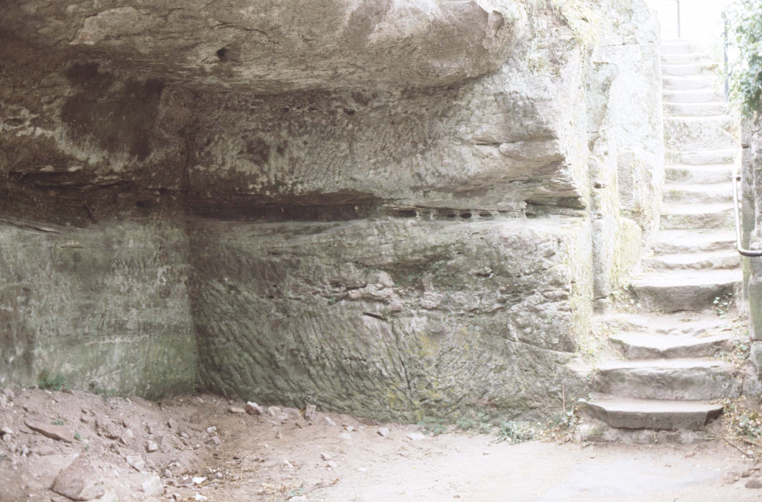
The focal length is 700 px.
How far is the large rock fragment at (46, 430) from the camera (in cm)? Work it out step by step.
Opposite edges: (25, 424), (73, 434)
Real size ~ 25.8 cm
Size in the image = sqrt((73 - 25)**2 + (434 - 424)**2) = 49 px
Distance = focal length * real size / size in the image = 700 * 25.8 / 49 = 368.6 cm
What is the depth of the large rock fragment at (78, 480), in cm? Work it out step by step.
Opposite edges: (52, 491), (89, 461)
Real size ~ 22.0 cm
Size in the image = sqrt((89 - 52)**2 + (491 - 461)**2) = 48 px
Distance = focal length * real size / size in the image = 700 * 22.0 / 48 = 320.8 cm
